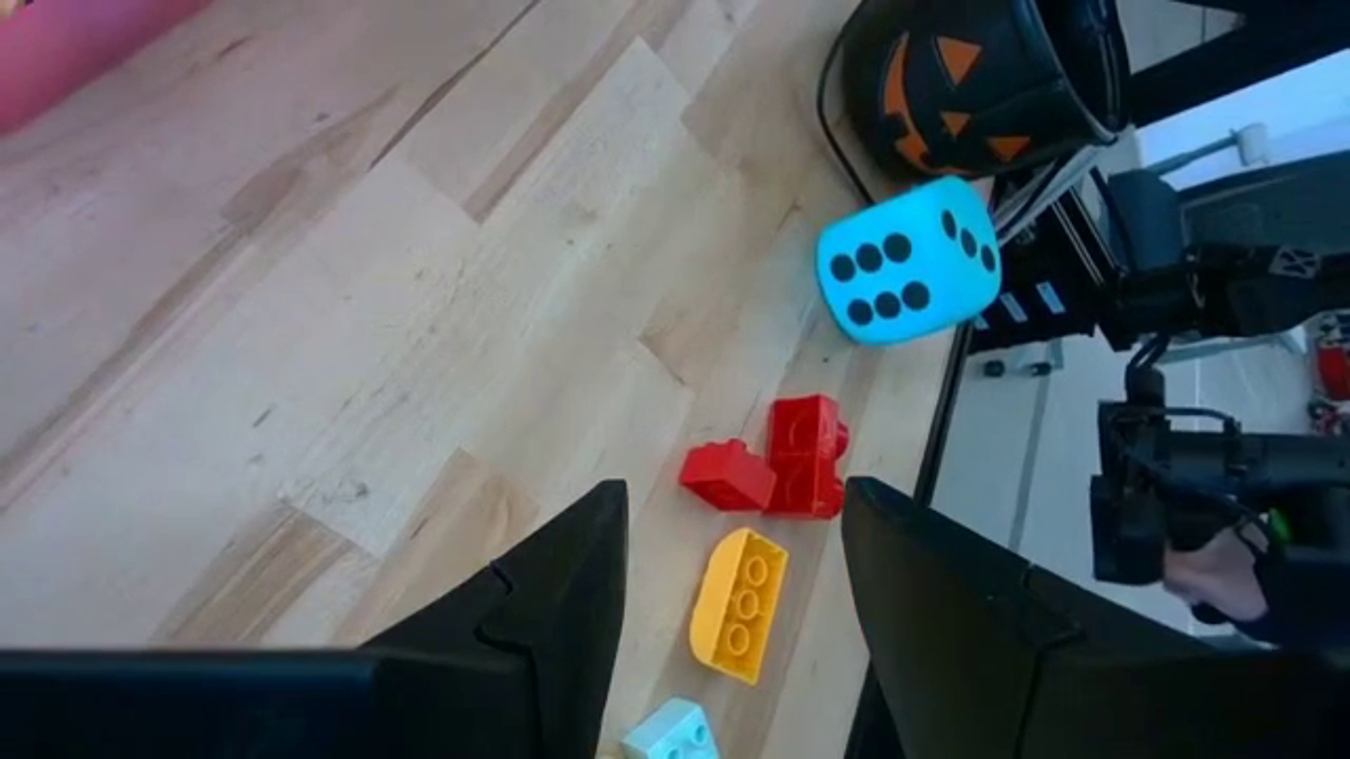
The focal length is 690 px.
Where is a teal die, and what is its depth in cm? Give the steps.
Position in the image: (908, 256)
Endpoints: (825, 300), (995, 232)
Span in pixels = √((995 - 825)² + (300 - 232)²) = 183 px
Actual span ≈ 10.9 cm
Depth = focal length · actual span / span in pixels = 690 · 10.9 / 183 = 41.1 cm
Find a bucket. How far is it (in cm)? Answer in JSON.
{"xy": [986, 81], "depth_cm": 39.5}
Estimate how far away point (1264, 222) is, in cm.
216.0
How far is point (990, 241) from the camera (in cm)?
40.9
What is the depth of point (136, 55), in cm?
21.4
